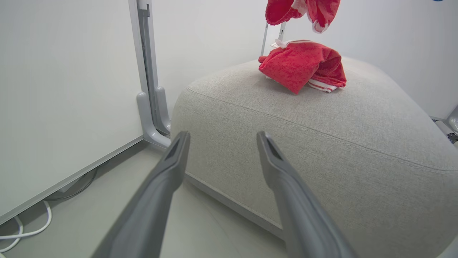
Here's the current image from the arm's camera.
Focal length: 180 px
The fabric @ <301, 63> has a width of 0.089 m.
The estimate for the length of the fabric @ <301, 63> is 0.161 m.
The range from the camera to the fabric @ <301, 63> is 0.302 m.
